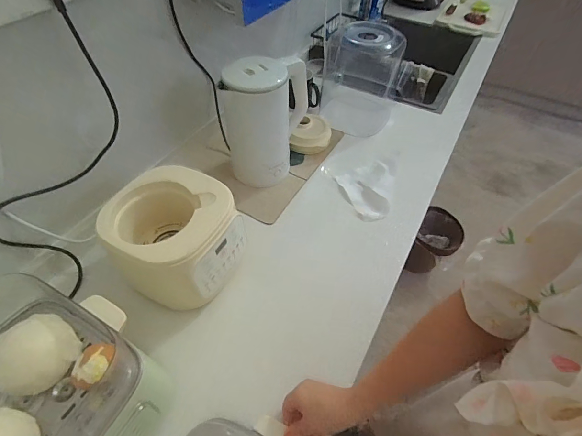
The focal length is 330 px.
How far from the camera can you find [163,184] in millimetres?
569

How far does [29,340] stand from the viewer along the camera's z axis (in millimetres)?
387

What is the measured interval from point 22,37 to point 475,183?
7.163ft

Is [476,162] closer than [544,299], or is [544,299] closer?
[544,299]

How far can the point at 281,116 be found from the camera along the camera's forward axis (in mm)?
797

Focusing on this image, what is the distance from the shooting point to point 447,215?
1478mm

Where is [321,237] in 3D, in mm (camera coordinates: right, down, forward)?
(66, 41, 695)

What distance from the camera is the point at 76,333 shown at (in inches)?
17.47

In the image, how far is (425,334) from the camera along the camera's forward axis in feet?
1.304

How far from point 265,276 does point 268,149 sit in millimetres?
323

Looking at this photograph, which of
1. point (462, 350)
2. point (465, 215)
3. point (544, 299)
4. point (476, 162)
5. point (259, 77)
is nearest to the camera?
point (544, 299)

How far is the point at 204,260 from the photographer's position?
52.1cm

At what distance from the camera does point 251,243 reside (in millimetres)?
658

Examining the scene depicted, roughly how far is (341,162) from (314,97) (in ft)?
0.828

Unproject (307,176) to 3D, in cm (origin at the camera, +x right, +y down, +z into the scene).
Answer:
(4.3, -10.4, 82.0)

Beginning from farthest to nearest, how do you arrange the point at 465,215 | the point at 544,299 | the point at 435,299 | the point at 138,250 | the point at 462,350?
the point at 465,215, the point at 435,299, the point at 138,250, the point at 462,350, the point at 544,299

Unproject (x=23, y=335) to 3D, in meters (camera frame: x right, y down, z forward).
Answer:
(-0.316, 0.139, 0.386)

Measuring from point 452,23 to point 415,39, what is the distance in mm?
224

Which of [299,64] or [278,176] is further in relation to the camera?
[278,176]

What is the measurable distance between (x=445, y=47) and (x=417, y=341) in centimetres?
144.0

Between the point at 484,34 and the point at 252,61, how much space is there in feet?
4.209

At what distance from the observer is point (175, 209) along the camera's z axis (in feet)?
2.099

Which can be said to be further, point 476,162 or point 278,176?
point 476,162
